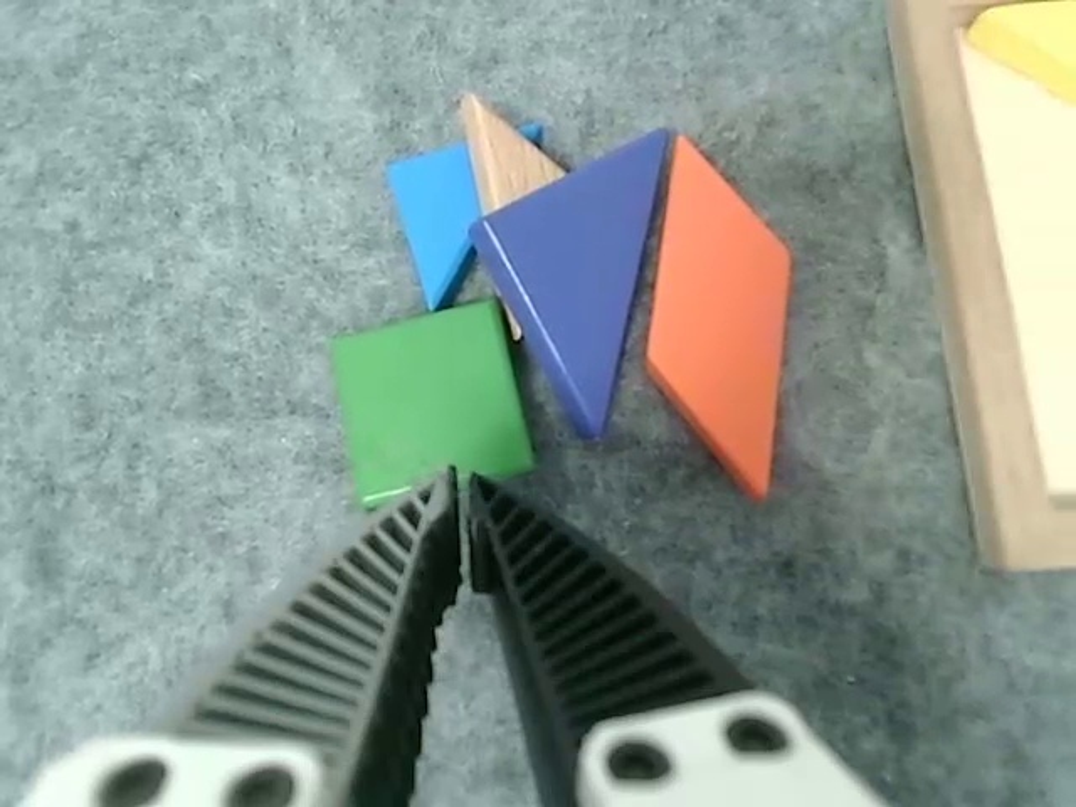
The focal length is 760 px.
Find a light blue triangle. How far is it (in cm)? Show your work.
Position in the image: (431, 184)
Endpoints: (425, 154), (460, 282)
Span in the image = √((460 - 425)² + (282 - 154)²) = 133 px
Actual span ≈ 2.8 cm
Distance from the camera = focal length × actual span / span in the image = 760 × 2.8 / 133 = 16.0 cm
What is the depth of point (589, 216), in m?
0.146
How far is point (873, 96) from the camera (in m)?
0.161
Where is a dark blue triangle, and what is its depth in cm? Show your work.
Position in the image: (559, 251)
Endpoints: (478, 251), (634, 285)
Span in the image = √((634 - 478)² + (285 - 251)²) = 160 px
Actual span ≈ 3.1 cm
Distance from the camera = focal length × actual span / span in the image = 760 × 3.1 / 160 = 14.7 cm
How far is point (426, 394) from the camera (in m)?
0.142
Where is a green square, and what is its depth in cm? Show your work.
Position in the image: (427, 382)
Endpoints: (344, 422), (515, 384)
Span in the image = √((515 - 344)² + (422 - 384)²) = 175 px
Actual span ≈ 3.3 cm
Distance from the camera = focal length × actual span / span in the image = 760 × 3.3 / 175 = 14.3 cm
